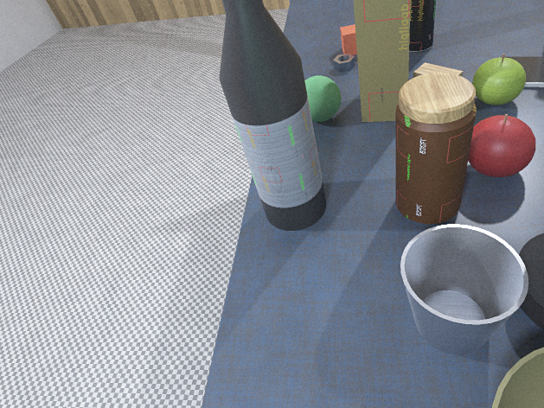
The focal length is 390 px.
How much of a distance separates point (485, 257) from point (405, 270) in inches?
2.90

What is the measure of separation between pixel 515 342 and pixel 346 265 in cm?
16.0

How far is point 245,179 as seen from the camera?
1589mm

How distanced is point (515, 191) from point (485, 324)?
228 mm

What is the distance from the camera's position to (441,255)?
0.338 metres

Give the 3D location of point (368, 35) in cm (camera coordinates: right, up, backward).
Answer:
(11.9, 20.8, -47.6)

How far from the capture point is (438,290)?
36.4cm

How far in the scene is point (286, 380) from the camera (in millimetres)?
345

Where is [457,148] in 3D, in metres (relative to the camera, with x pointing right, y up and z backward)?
(0.166, 0.050, -0.344)

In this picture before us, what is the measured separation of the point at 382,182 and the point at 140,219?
1259mm

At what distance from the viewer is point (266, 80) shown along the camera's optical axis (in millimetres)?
325

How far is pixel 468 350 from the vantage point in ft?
1.039

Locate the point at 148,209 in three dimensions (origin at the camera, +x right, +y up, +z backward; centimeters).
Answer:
(-49.0, -2.1, -158.9)

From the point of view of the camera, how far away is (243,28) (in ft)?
1.018

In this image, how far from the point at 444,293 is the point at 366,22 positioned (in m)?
0.322

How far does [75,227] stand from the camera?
5.280ft

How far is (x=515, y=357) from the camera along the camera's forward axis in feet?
1.033
